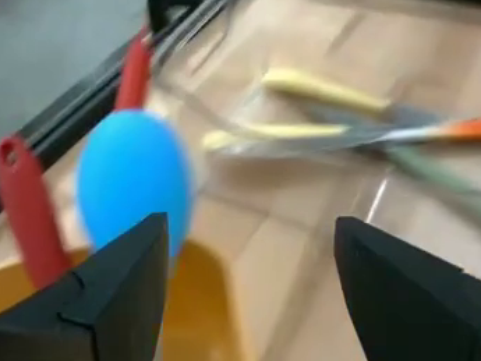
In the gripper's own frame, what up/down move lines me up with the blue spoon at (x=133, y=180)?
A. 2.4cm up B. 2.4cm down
B
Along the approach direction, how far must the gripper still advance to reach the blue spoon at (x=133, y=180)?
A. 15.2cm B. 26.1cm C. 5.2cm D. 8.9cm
D
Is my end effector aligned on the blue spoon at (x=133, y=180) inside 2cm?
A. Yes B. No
B
